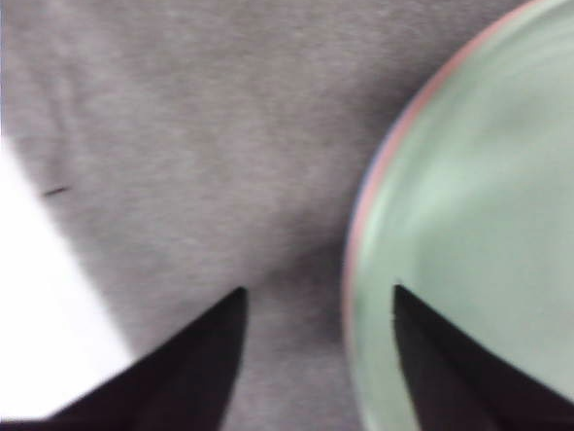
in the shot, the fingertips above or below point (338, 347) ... above
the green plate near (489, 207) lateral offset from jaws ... right 6.3 centimeters
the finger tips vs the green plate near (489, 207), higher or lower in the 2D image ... lower
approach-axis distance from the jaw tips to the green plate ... 4.8 centimeters
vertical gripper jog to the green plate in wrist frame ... up 0.9 centimeters
